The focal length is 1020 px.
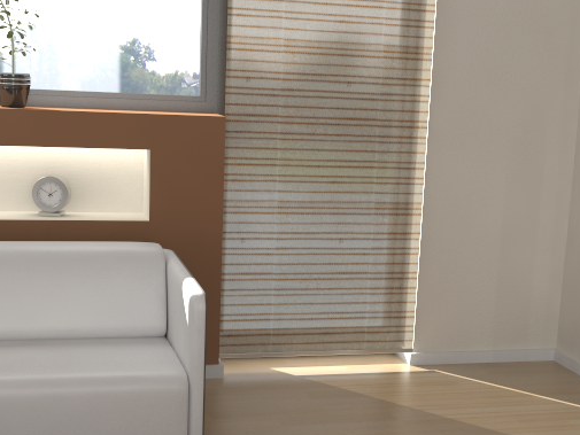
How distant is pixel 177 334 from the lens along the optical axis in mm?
3742

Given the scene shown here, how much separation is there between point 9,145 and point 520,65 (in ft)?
7.93

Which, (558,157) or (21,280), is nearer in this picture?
(21,280)

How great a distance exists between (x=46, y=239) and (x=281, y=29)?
1.40 metres

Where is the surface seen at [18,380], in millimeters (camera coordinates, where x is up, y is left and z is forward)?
(-534, 885, 3336)

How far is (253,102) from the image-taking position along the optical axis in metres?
4.66

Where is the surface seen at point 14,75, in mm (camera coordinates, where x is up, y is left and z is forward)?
(598, 1163, 4404)

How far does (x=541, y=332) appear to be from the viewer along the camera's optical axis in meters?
5.21

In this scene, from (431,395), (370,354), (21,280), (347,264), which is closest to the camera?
(21,280)

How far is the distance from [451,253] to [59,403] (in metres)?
2.34

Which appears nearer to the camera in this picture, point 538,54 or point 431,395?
point 431,395

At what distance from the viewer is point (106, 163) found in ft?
15.4

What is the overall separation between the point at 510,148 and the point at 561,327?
38.5 inches

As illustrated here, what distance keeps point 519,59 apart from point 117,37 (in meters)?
1.91

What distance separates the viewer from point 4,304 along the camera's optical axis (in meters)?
3.84

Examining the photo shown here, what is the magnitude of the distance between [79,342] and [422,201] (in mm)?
1874

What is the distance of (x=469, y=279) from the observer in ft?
16.6

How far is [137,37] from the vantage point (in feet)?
15.6

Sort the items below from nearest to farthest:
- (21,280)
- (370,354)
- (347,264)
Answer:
(21,280) → (347,264) → (370,354)

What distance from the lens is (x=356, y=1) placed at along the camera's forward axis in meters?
4.71

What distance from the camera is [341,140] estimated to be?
15.7 feet

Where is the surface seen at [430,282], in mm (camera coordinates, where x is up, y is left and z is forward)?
(-325, -695, 5020)

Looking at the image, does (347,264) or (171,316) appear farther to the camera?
(347,264)
